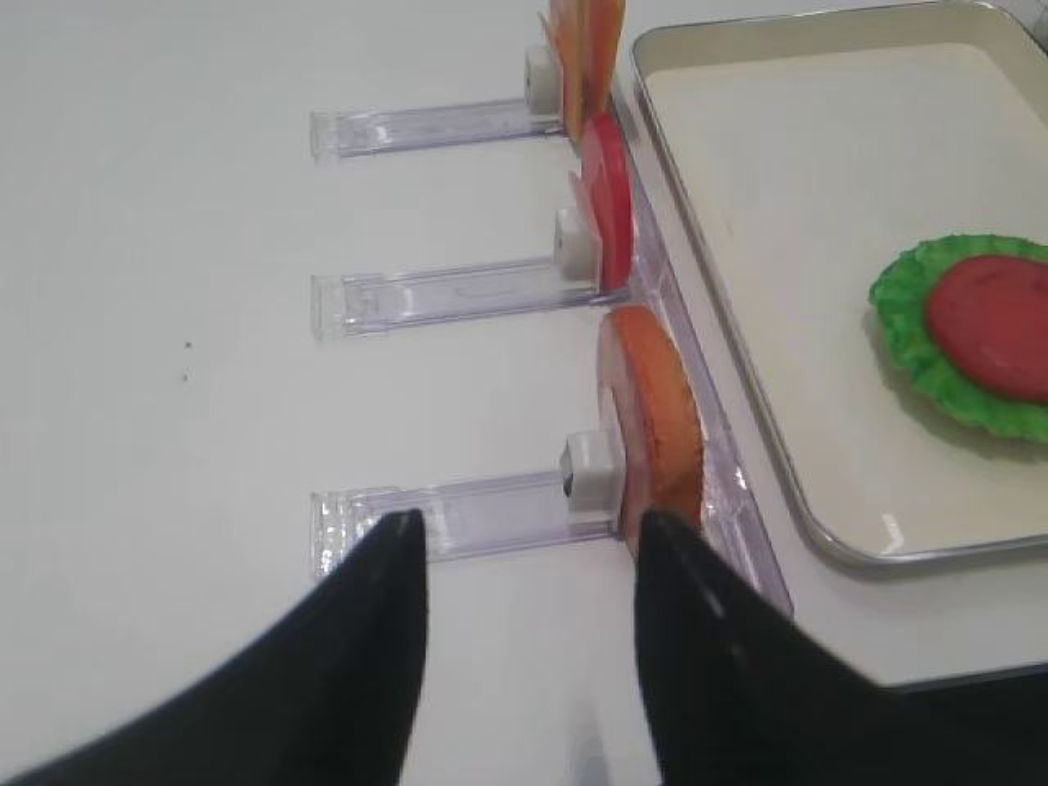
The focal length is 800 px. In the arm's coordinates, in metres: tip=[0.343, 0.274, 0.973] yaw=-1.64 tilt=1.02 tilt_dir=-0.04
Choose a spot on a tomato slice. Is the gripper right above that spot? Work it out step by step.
Tomato slice: at (988, 307)
Spot straight below the gripper: (558, 780)
Error right in the image ~ 0.199 m
Error up in the image ~ 0.182 m
Image right, in the arm's axes = (cos(yaw), sin(yaw)) = (cos(-1.64), sin(-1.64)) = (-0.069, -0.998)
Image up, in the arm's axes = (-sin(yaw), cos(yaw)) = (0.998, -0.069)
Move = error right * image right + error up * image up = 0.199 * (-0.069, -0.998) + 0.182 * (0.998, -0.069) = (0.168, -0.211) m
Target = tip + move = (0.343, 0.274) + (0.168, -0.211) = (0.511, 0.063) m
Distance to move = sqrt(0.168**2 + (-0.211)**2) = 0.270 m
Lined up (within 0.02 m)? 0.270 >= 0.02, so no
